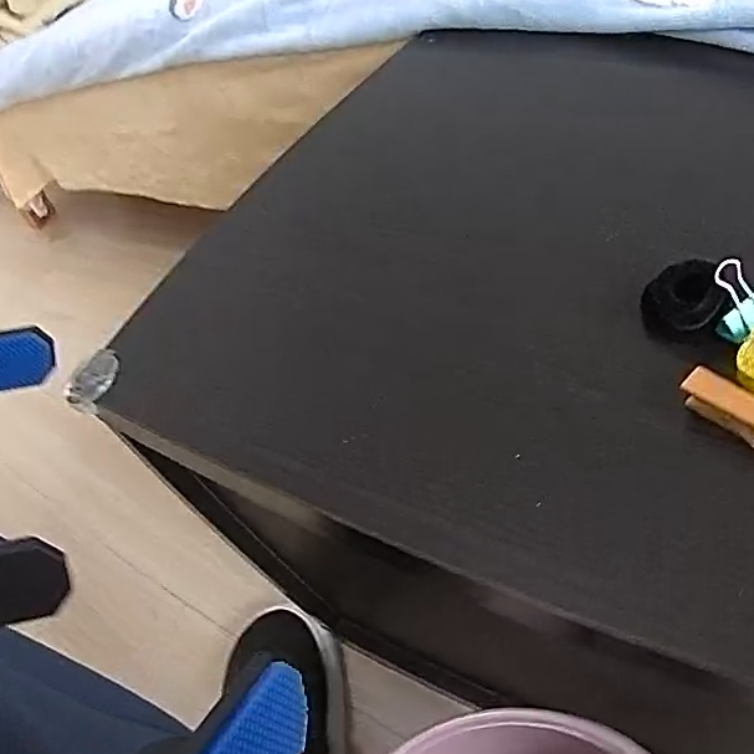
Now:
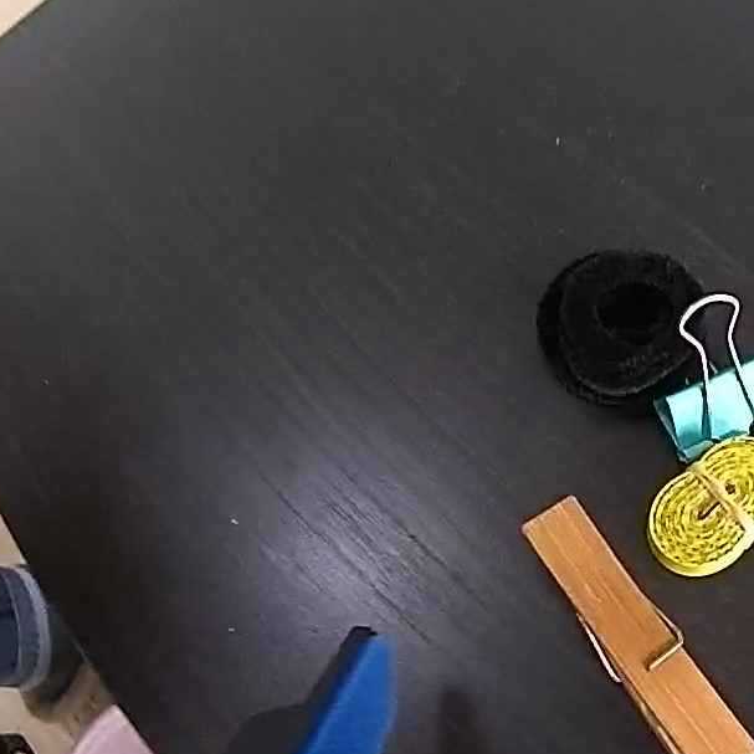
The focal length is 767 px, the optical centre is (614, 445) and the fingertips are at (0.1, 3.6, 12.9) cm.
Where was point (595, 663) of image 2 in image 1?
[737, 442]
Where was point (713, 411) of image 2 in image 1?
[746, 320]
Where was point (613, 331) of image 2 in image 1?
[684, 300]
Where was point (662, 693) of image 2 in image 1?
out of view
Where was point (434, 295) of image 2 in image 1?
[578, 322]
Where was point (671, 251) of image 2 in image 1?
[697, 256]
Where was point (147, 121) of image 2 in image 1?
[332, 297]
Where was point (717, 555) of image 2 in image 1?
out of view
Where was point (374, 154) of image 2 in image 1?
[503, 271]
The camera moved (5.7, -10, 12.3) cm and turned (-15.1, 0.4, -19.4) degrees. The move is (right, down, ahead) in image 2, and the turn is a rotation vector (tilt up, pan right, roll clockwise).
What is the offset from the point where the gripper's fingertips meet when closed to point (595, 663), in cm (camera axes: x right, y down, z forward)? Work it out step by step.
Match in image 1: (737, 442)
Lens distortion: small
With the camera's turn undone = (737, 442) rotated by (15.1, -0.4, 19.4) degrees = (764, 281)
Disparity in y = 281 - 663 = -382 px
Pixels from centre = 281 - 445 = -164 px
Depth = (focal length * move down - pixels from centre * move ahead) / disparity = (767 * (-10) - (-164) * 12.3) / (-382) = (-7670 - (-2017.2)) / (-382) = -5652.8 / (-382) = 14.8 cm
Right of the camera = (x - centre x) * depth / focal length = (595 - 614) * 14.8 / 767 = -0.4 cm
Down from the camera = (y - centre y) * depth / focal length = (663 - 445) * 14.8 / 767 = 4.2 cm
From the fingertips = (right, down, depth) - fingertips = (-0.4, 4.2, 14.8) - (0.1, 3.6, 12.9) = (-0.5, 0.6, 1.9) cm
Between the fingers? no
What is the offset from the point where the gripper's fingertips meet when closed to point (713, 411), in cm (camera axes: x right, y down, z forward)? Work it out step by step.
Match in image 1: (746, 320)
Lens distortion: small
With the camera's turn undone = (746, 320) rotated by (15.1, -0.4, 19.4) degrees = (822, 158)
Disparity in y = 158 - 411 = -253 px
Pixels from centre = 158 - 445 = -287 px
Depth = (focal length * move down - pixels from centre * move ahead) / disparity = (767 * (-10) - (-287) * 12.3) / (-253) = (-7670 - (-3530.1)) / (-253) = -4139.9 / (-253) = 16.4 cm
Right of the camera = (x - centre x) * depth / focal length = (713 - 614) * 16.4 / 767 = 2.1 cm
Down from the camera = (y - centre y) * depth / focal length = (411 - 445) * 16.4 / 767 = -0.7 cm
From the fingertips = (right, down, depth) - fingertips = (2.1, -0.7, 16.4) - (0.1, 3.6, 12.9) = (2.0, -4.3, 3.5) cm
Between the fingers? no
